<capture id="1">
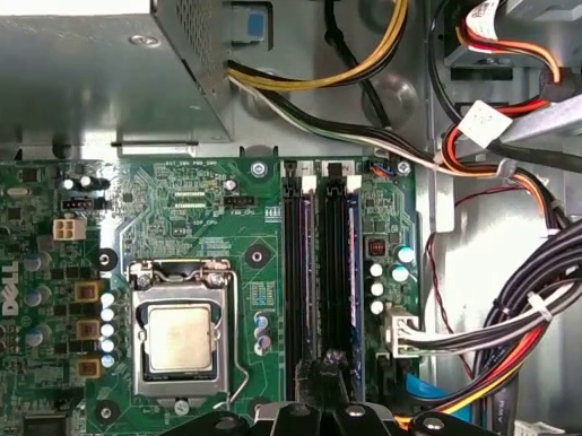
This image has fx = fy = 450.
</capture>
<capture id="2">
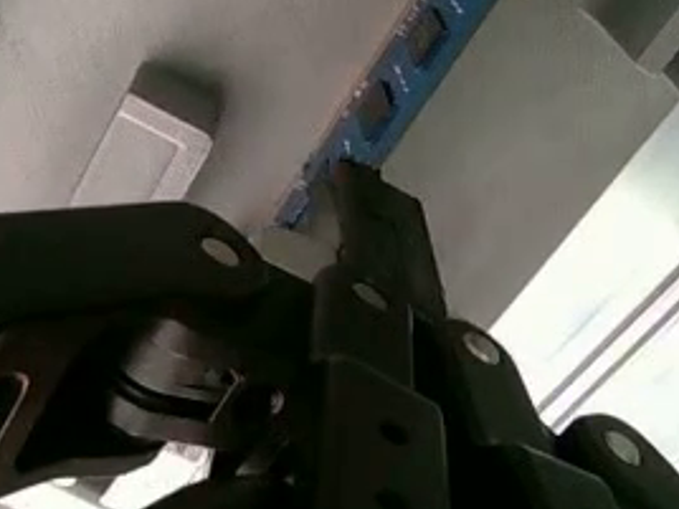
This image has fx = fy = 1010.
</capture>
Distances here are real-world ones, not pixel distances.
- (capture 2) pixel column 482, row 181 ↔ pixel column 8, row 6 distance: 9.4 cm.
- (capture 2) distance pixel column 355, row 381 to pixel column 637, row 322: 13.9 cm.
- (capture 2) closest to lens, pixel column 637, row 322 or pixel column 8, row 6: Pixel column 8, row 6.
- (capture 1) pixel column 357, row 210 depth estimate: 19.9 cm.
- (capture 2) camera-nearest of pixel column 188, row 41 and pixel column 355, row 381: Pixel column 355, row 381.
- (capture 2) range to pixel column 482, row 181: 19.9 cm.
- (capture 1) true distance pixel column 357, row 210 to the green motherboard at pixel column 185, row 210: 8.4 cm.
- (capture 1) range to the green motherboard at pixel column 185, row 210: 22.2 cm.
